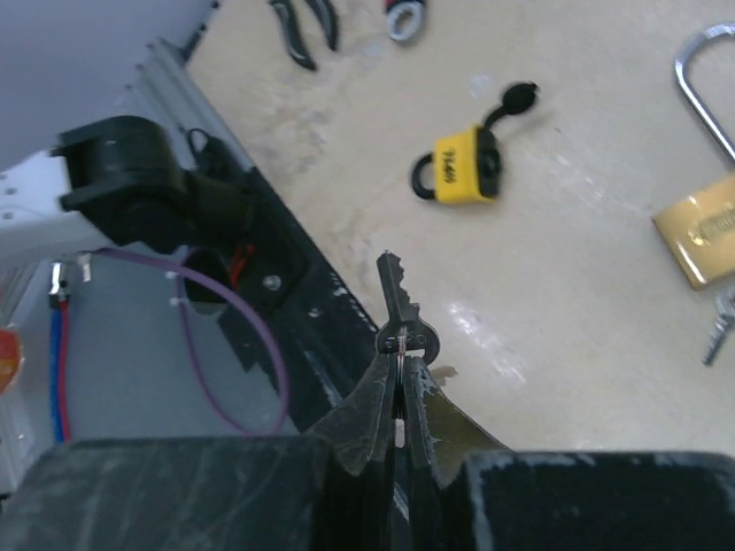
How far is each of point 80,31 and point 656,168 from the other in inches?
23.86

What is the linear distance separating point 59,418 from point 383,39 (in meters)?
0.586

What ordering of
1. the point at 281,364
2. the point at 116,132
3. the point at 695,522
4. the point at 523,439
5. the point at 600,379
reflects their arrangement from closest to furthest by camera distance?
the point at 695,522 < the point at 600,379 < the point at 523,439 < the point at 116,132 < the point at 281,364

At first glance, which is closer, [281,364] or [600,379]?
[600,379]

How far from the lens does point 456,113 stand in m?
0.359

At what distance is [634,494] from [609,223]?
28.9 centimetres

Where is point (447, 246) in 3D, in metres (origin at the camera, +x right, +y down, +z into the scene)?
(0.057, -0.021, 0.351)

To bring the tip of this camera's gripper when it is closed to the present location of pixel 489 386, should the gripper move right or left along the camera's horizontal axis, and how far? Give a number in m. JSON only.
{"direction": "right", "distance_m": 0.070}

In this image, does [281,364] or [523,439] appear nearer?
[523,439]

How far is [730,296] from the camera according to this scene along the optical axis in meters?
0.243

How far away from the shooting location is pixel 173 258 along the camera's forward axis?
529mm

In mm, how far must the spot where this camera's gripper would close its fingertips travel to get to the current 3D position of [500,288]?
193

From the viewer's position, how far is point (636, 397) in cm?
26.6

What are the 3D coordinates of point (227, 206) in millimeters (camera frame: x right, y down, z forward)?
(-119, -60, 440)

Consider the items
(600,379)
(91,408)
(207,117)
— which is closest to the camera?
(600,379)

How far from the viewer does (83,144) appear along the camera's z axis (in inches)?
14.52

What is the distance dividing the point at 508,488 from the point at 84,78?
0.715 metres

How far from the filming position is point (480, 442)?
8.0cm

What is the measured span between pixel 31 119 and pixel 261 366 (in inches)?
17.00

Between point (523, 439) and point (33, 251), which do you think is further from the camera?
point (33, 251)

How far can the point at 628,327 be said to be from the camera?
273mm

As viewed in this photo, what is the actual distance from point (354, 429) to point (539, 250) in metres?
0.254

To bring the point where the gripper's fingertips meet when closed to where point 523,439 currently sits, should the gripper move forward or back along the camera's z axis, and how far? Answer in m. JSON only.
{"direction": "forward", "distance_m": 0.155}

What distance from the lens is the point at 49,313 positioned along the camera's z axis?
0.696m

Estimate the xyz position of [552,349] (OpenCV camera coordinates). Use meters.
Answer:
(0.114, 0.046, 0.298)

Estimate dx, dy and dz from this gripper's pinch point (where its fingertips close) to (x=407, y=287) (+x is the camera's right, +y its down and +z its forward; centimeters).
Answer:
(2.0, -1.9, 22.1)

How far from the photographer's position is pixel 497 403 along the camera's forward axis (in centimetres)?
31.6
